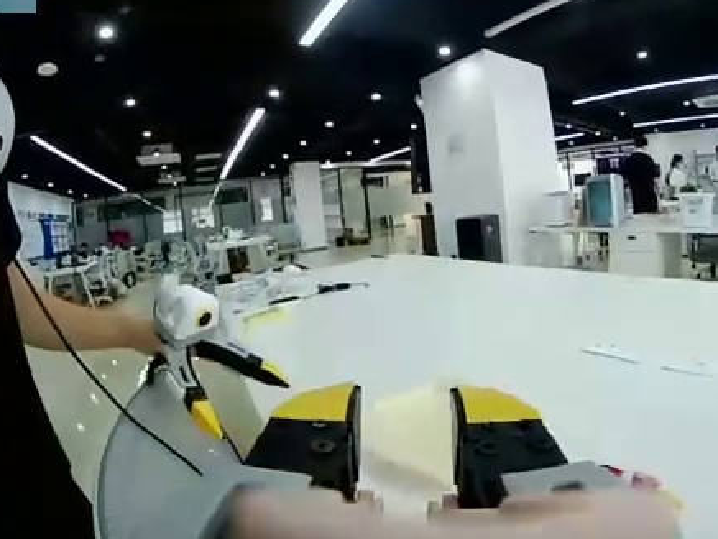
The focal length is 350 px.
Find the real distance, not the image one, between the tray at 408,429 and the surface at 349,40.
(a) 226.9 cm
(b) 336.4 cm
b
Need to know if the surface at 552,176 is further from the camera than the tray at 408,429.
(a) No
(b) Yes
b
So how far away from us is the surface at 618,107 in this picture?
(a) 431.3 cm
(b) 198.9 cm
a
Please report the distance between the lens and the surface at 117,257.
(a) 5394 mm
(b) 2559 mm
a
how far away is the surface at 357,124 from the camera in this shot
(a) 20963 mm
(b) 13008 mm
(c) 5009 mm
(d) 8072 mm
c
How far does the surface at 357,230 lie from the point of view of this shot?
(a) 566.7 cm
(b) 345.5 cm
a
